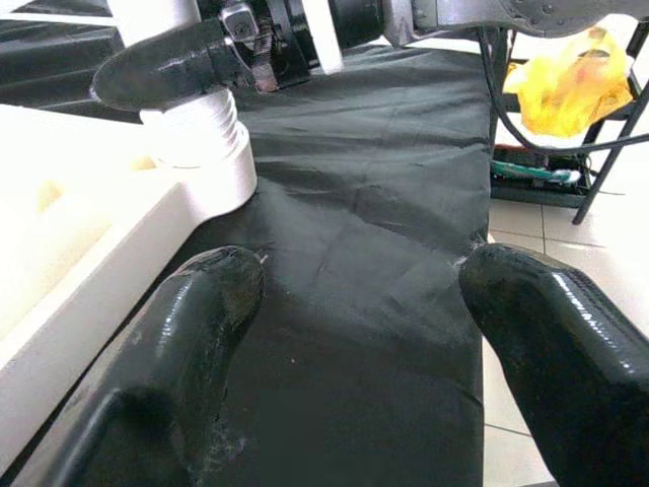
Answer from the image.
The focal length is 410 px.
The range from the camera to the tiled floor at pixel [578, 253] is 93.8 centimetres.
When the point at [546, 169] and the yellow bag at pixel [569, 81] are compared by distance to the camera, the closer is the yellow bag at pixel [569, 81].
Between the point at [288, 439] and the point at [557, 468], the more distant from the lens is the point at [288, 439].
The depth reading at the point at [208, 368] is 6.6 centimetres.
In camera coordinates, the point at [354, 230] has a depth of 24.8 centimetres.
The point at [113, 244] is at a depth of 19.6 centimetres.
